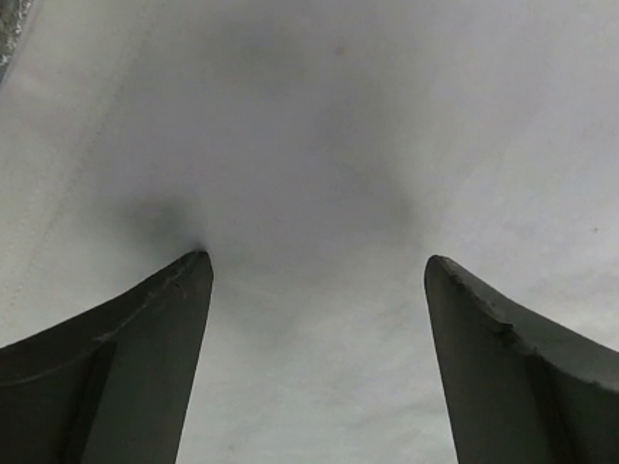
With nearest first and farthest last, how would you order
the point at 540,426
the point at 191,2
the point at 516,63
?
the point at 540,426, the point at 191,2, the point at 516,63

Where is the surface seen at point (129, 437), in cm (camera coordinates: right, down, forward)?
(-2.9, 3.3, 9.3)

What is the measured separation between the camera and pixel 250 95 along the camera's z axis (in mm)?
135

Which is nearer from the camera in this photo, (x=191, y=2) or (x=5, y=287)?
(x=191, y=2)

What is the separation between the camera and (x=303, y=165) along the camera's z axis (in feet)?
0.479

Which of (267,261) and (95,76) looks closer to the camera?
(95,76)

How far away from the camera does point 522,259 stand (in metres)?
0.173

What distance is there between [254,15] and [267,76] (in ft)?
0.048

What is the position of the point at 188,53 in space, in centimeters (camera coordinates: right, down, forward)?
(-2.8, -4.1, 12.8)

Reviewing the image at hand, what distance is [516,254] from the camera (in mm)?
172

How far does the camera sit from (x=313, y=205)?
0.498 ft

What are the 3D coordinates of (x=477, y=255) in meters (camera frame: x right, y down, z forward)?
(0.051, 0.007, 0.169)

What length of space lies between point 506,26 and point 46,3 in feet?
0.358

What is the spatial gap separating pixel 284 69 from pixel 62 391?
0.091 m

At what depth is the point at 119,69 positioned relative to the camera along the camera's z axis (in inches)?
5.00

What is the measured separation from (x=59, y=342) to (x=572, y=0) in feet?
0.461

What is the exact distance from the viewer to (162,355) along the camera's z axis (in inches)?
4.34

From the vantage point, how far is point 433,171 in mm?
154

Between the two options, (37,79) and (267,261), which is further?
(267,261)

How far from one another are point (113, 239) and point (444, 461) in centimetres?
14.5

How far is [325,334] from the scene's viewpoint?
172 millimetres

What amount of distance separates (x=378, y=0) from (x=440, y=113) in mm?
34

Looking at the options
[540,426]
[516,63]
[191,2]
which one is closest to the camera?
[540,426]
